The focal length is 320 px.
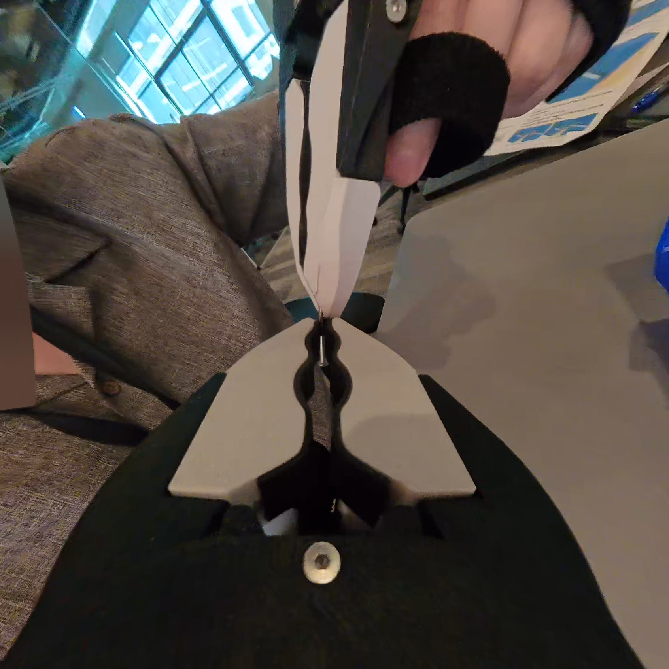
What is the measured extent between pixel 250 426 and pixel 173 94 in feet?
18.928

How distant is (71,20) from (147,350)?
17.834 feet

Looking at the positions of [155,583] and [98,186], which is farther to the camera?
[98,186]

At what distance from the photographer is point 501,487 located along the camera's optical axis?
0.066 meters

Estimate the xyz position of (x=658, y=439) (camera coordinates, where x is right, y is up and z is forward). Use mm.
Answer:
(200, -66, 205)

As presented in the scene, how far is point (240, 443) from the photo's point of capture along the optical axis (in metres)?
0.072

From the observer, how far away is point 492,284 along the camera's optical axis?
36.0 cm

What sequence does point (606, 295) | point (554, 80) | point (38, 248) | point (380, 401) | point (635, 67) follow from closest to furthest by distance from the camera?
point (380, 401) < point (554, 80) < point (38, 248) < point (606, 295) < point (635, 67)

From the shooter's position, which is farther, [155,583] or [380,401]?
[380,401]

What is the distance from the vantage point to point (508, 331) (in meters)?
0.311

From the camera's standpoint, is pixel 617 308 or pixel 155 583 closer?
pixel 155 583

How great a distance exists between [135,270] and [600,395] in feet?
1.228

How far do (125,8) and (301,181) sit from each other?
18.472 feet

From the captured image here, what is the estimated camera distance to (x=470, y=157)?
110mm

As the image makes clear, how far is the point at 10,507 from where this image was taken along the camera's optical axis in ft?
0.577

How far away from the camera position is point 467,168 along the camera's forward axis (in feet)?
1.911

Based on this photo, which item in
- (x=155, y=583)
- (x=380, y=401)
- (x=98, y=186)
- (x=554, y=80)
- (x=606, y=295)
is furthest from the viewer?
(x=606, y=295)

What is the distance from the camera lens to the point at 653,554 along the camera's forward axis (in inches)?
6.87

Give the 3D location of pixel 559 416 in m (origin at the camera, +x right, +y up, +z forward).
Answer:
(0.165, -0.062, 0.240)

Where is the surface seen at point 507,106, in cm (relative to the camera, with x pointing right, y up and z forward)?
(6.6, 8.7, 12.8)

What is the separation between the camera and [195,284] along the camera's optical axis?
0.920ft

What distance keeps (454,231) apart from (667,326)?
26.9cm

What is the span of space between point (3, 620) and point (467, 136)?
0.320 m
